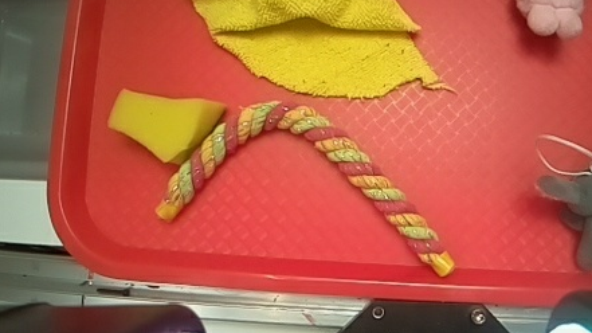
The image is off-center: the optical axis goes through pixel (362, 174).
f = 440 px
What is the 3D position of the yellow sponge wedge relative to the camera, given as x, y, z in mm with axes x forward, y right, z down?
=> (278, -127, -31)
